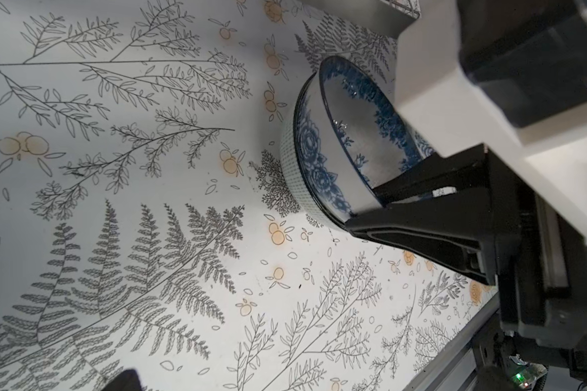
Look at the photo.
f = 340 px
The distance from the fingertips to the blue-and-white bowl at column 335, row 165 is 0.101 metres.
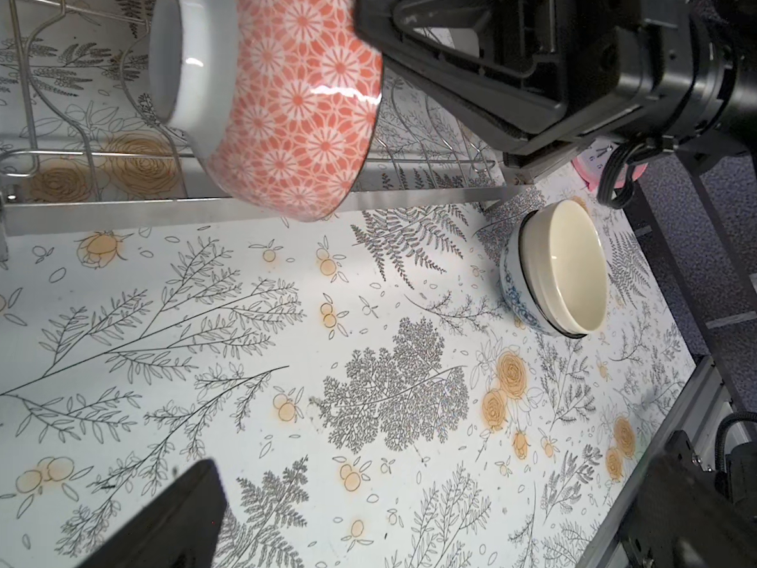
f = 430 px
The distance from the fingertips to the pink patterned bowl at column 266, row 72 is 0.123 metres.
